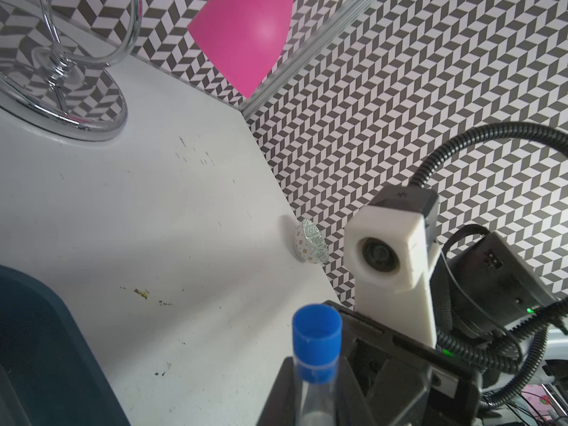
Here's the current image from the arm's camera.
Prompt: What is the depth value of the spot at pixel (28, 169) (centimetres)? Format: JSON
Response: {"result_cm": 24.7}

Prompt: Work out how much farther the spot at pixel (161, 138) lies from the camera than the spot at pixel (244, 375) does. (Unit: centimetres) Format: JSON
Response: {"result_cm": 10.4}

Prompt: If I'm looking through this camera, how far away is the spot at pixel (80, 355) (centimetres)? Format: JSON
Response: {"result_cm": 15.8}

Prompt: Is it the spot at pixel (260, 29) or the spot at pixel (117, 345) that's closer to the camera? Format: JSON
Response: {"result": "spot at pixel (117, 345)"}

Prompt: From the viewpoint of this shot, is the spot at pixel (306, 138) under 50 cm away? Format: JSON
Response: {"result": false}

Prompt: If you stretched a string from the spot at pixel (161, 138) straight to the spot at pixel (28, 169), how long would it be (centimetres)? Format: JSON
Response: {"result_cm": 18.9}

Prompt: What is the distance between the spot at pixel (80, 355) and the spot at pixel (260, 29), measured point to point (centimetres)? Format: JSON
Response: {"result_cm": 30.2}

